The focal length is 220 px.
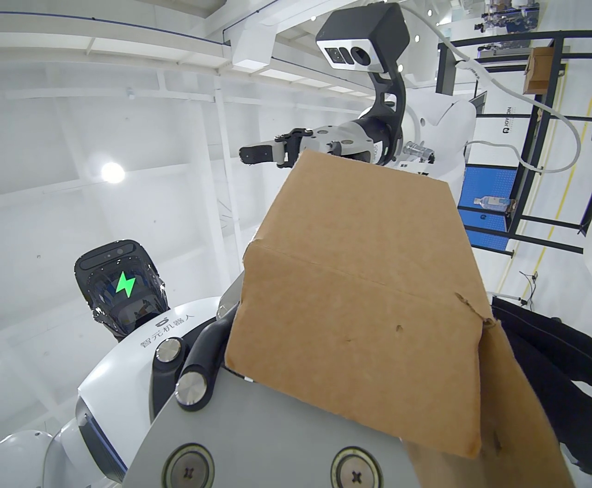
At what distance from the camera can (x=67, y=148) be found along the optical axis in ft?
8.42

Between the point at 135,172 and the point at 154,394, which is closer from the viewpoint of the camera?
the point at 154,394

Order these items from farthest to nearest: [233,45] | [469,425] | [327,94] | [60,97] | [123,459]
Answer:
[327,94] > [233,45] > [60,97] > [123,459] > [469,425]

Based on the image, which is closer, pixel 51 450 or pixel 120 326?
pixel 51 450

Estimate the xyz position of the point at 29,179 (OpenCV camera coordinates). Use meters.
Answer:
(-2.853, -0.682, 2.417)

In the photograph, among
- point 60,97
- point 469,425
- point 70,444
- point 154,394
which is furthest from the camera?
point 60,97

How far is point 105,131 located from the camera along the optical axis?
108.85 inches

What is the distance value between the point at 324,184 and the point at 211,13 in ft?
14.83

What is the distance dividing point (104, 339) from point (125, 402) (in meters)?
4.32

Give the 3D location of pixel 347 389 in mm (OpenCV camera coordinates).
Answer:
(18, 39, 55)

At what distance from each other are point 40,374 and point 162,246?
2.44 metres

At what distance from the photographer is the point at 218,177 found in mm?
3868

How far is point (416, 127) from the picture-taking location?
0.23 meters

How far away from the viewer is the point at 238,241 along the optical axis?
431.4 cm

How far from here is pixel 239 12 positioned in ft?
8.79

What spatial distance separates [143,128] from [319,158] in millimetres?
3769

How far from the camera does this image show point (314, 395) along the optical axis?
0.185 ft

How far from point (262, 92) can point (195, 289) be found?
12.654 ft

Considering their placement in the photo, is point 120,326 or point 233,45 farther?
point 233,45

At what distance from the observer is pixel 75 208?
9.148 ft

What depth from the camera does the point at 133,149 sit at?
3.01 meters

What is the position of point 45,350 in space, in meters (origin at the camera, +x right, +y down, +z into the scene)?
(-3.258, 1.571, 2.951)

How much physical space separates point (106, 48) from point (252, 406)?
12.243 feet
